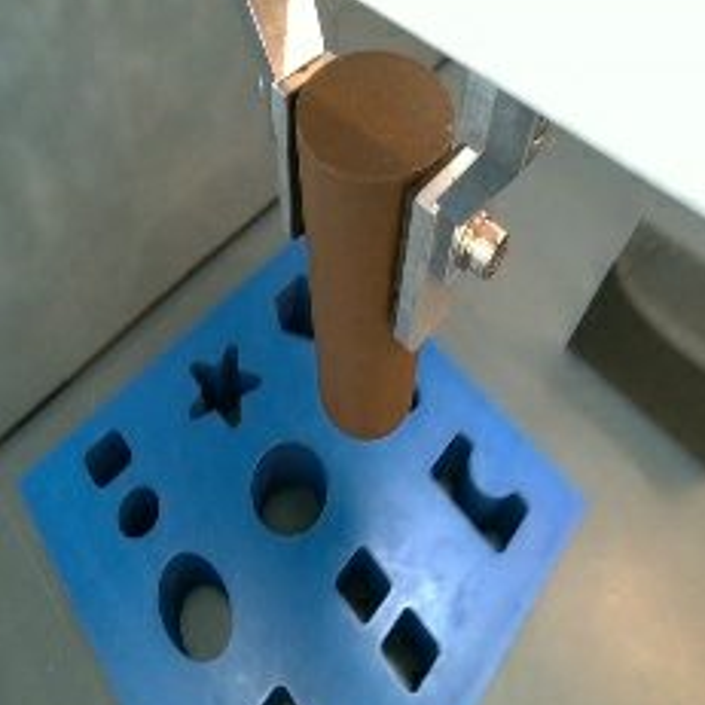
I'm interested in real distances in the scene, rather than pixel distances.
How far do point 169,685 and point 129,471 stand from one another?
8.9 centimetres

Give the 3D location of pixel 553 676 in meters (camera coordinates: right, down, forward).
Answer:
(0.116, 0.140, 0.278)

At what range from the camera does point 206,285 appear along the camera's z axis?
1.271 ft

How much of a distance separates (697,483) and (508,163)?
326mm

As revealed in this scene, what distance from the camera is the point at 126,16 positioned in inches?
13.43

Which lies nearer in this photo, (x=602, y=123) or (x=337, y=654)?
(x=602, y=123)

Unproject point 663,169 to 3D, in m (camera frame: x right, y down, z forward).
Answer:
(0.043, -0.019, 0.067)

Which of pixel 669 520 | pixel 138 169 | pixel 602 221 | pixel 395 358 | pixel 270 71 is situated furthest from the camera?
pixel 602 221

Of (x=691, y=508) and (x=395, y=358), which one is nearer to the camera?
(x=395, y=358)

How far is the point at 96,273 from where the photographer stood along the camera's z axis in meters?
0.343

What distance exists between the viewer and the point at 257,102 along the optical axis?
0.412 m

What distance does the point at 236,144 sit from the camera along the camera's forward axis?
403 millimetres

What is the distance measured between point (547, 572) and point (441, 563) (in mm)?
56

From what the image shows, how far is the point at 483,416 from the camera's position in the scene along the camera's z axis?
0.960 feet

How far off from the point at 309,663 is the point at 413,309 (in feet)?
0.520

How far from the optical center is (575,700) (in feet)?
0.896

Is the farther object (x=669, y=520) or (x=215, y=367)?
(x=669, y=520)

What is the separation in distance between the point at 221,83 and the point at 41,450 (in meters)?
0.253

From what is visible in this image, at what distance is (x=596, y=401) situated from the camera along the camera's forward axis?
1.190 ft

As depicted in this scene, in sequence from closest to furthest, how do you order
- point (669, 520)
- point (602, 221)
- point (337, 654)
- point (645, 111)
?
point (645, 111) < point (337, 654) < point (669, 520) < point (602, 221)

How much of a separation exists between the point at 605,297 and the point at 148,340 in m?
0.336

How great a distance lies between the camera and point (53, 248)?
325 millimetres

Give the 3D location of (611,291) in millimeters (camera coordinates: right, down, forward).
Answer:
(179, -32, 338)
